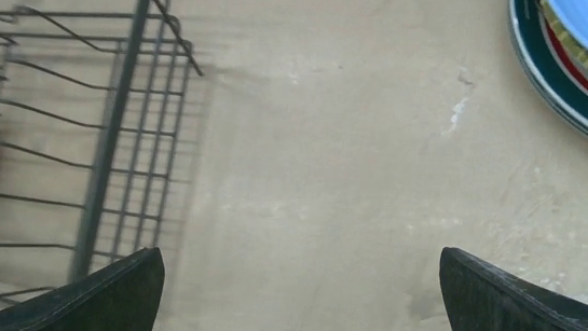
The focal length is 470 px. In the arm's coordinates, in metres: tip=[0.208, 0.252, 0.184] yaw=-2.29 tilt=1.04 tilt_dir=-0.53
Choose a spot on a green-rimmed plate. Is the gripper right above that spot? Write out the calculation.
Green-rimmed plate: at (587, 111)
Spot straight below the gripper: (378, 268)
Error right in the image: about 0.125 m
Error up in the image: about 0.082 m
Image right, in the arm's axes = (cos(yaw), sin(yaw)) = (cos(-2.29), sin(-2.29)) = (-0.659, -0.752)
Image up, in the arm's axes = (-sin(yaw), cos(yaw)) = (0.752, -0.659)
Move = error right * image right + error up * image up = 0.125 * (-0.659, -0.752) + 0.082 * (0.752, -0.659) = (-0.021, -0.148) m
New position = tip + move = (0.208, 0.252) + (-0.021, -0.148) = (0.187, 0.104) m
Distance to move = sqrt((-0.021)^2 + (-0.148)^2) = 0.149 m
Lined up (within 0.02 m)? 0.149 >= 0.02, so no
